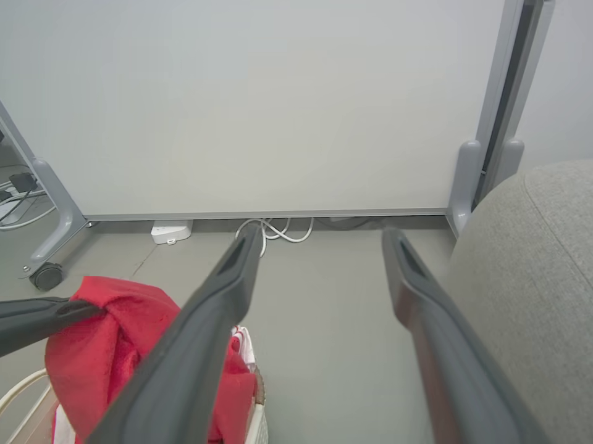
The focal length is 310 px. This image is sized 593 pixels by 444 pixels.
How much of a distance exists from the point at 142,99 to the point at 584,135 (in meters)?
0.84

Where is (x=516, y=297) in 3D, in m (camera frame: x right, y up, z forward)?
(0.177, -0.061, 0.225)

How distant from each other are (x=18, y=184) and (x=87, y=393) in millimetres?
1291

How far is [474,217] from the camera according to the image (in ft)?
1.12

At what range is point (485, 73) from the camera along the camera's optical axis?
18.59 inches

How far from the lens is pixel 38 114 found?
656 mm

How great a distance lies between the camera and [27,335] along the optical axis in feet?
0.56

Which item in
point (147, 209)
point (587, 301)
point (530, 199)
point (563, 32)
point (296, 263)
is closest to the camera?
point (587, 301)

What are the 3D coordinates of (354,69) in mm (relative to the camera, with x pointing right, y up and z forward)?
(98, 261, 505)

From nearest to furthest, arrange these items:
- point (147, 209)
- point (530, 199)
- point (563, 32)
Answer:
point (530, 199) → point (563, 32) → point (147, 209)

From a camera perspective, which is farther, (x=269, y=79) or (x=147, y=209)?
(x=147, y=209)

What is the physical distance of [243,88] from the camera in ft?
1.82

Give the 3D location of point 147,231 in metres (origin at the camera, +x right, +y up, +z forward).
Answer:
(-0.410, -0.026, 0.868)

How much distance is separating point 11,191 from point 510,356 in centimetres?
150.6

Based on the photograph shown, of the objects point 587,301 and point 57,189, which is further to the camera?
point 57,189

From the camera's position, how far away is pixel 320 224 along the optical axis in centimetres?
78.7

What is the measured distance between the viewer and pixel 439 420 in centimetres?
5.9

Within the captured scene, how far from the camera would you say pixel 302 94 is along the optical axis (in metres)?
0.54

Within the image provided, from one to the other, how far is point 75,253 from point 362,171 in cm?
77.5

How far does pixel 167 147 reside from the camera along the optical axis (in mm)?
657

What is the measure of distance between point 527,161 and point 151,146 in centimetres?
77.8

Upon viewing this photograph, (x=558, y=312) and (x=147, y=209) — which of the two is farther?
(x=147, y=209)

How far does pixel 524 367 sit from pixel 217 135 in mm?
603
